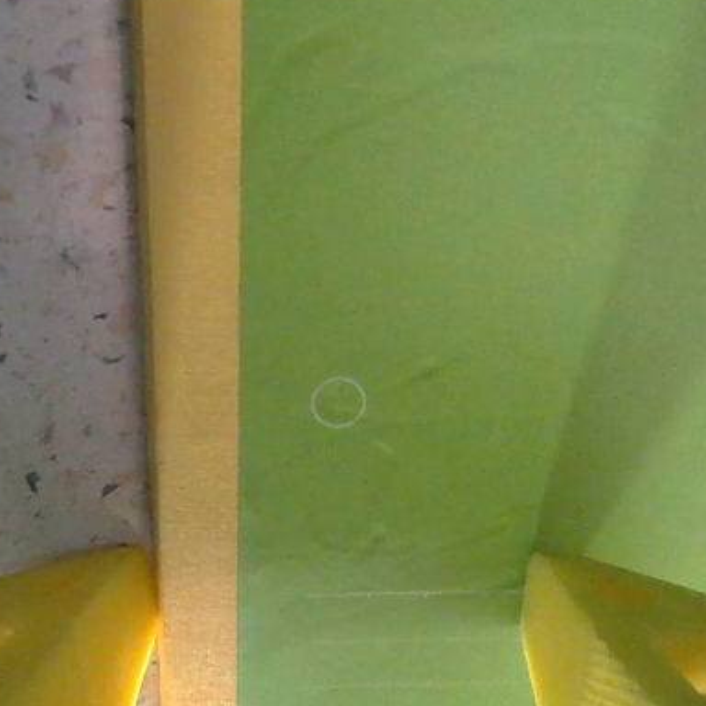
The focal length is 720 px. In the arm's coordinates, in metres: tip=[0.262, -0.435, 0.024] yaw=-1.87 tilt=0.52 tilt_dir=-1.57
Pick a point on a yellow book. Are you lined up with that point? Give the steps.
Yellow book: at (190, 346)
Spot straight below the gripper: (333, 587)
Error right in the image ≈ -0.015 m
Error up in the image ≈ 0.035 m
Image right, in the arm's axes = (cos(yaw), sin(yaw)) = (cos(-1.87), sin(-1.87)) = (-0.295, -0.956)
Image up, in the arm's axes = (-sin(yaw), cos(yaw)) = (0.956, -0.295)
Move = error right × image right + error up × image up = -0.015 × (-0.295, -0.956) + 0.035 × (0.956, -0.295) = (0.038, 0.004) m
Goal = tip + move = (0.262, -0.435) + (0.038, 0.004) = (0.300, -0.431) m
Distance to move = √(0.038² + 0.004²) = 0.038 m
Lined up (within 0.02 m)? 0.038 ≥ 0.02, so no
